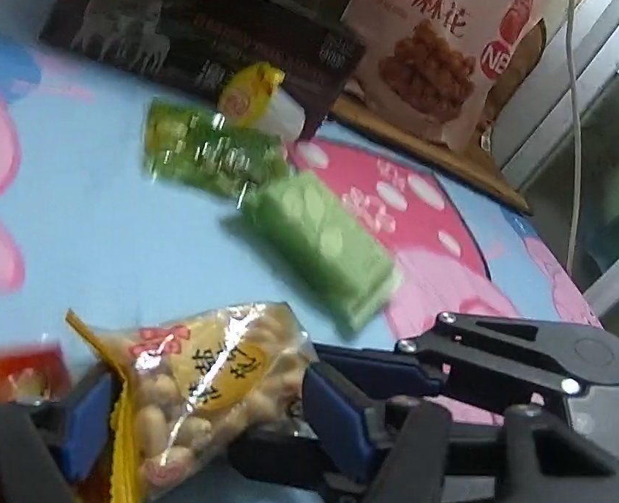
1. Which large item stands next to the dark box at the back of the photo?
A pink snack bag stands next to the dark box.
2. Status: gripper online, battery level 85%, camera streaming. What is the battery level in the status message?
The battery level is 85%.
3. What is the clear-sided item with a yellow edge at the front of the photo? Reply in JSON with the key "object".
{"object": "bag of peanuts"}
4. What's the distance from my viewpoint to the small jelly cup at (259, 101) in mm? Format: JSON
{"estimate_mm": 318}
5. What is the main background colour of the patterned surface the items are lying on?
The surface is mainly light blue.
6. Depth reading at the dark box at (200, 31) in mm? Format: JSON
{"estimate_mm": 314}
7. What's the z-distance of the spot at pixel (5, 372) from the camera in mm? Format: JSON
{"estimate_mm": 131}
